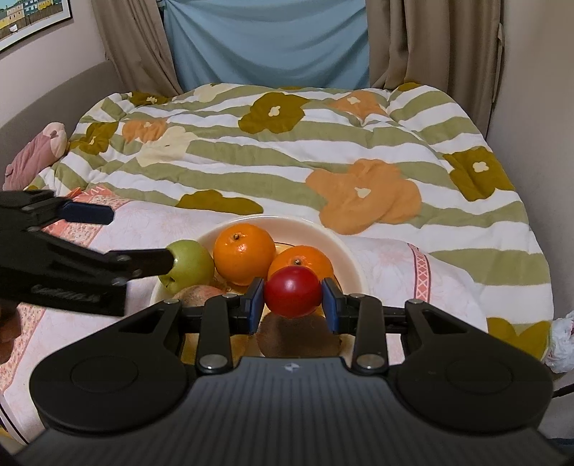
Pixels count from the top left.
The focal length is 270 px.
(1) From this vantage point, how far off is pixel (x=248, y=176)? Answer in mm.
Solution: The estimated depth of pixel (x=248, y=176) from the camera is 688 mm.
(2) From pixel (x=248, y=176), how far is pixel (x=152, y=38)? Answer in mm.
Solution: A string stretched from pixel (x=248, y=176) to pixel (x=152, y=38) would measure 1210 mm.
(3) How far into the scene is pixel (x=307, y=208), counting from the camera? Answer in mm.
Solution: Seen from the camera, pixel (x=307, y=208) lies at a depth of 596 mm.
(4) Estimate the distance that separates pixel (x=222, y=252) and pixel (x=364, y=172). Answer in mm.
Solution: A straight line from pixel (x=222, y=252) to pixel (x=364, y=172) would be 506 mm long.
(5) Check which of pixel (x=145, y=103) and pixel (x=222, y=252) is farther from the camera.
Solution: Between pixel (x=145, y=103) and pixel (x=222, y=252), the greater distance from the camera belongs to pixel (x=145, y=103).
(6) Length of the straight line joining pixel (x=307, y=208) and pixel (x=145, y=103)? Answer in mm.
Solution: Pixel (x=307, y=208) and pixel (x=145, y=103) are 1236 mm apart.
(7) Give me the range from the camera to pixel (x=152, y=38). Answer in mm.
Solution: The depth of pixel (x=152, y=38) is 1093 mm.
